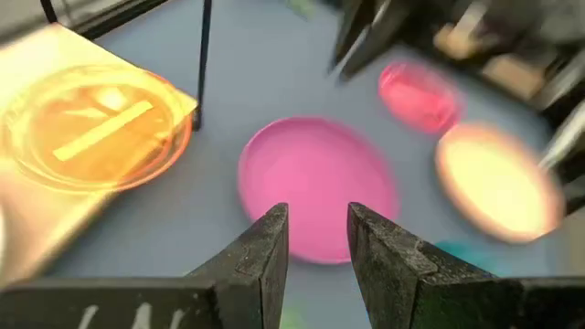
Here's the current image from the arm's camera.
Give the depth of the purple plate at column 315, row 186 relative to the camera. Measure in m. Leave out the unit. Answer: 0.371
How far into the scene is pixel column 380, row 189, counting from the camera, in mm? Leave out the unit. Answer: 386
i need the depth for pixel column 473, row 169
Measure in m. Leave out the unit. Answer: 0.478
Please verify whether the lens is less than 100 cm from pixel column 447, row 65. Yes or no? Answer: Yes.
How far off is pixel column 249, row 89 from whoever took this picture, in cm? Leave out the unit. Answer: 43.8
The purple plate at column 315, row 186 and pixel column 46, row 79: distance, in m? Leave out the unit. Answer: 0.312
